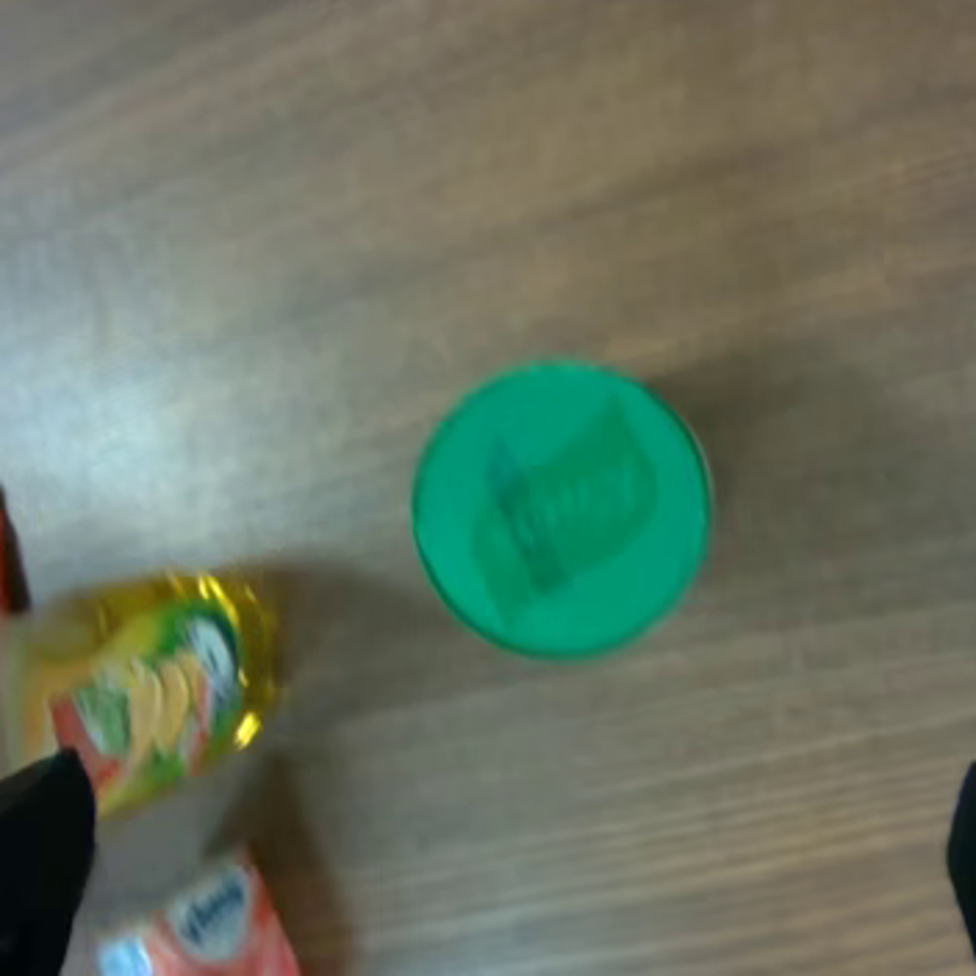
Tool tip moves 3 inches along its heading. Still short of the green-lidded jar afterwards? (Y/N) Y
